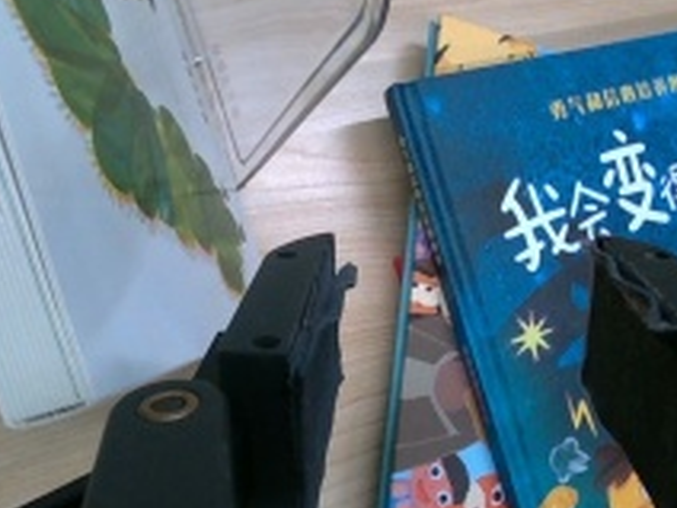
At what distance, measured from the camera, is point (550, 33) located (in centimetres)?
30.6

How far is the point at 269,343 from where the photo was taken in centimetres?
8.1

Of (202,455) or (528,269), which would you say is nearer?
(202,455)

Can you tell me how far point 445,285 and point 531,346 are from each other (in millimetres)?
39

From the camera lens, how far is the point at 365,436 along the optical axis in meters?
0.252

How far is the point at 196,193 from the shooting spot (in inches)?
7.65

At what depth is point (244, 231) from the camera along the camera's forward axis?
0.231m

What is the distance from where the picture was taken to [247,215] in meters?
0.250

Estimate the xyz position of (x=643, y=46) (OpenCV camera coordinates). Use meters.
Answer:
(0.129, -0.087, 0.285)

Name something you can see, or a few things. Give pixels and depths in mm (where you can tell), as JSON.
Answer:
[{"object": "clear plastic holder", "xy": [327, 27]}, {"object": "blue book", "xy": [646, 199], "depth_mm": 274}, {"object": "white book", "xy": [39, 186], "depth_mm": 119}]

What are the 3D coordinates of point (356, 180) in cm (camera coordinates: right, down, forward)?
(0.7, -2.8, 26.6)

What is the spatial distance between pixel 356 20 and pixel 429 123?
12.1 centimetres

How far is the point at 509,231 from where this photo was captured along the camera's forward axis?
250 millimetres

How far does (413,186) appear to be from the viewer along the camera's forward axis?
0.247m

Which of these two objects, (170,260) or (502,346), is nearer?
(170,260)

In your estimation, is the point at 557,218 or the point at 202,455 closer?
the point at 202,455

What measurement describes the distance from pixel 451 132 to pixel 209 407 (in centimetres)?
19.4

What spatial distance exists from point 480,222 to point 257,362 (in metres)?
0.181
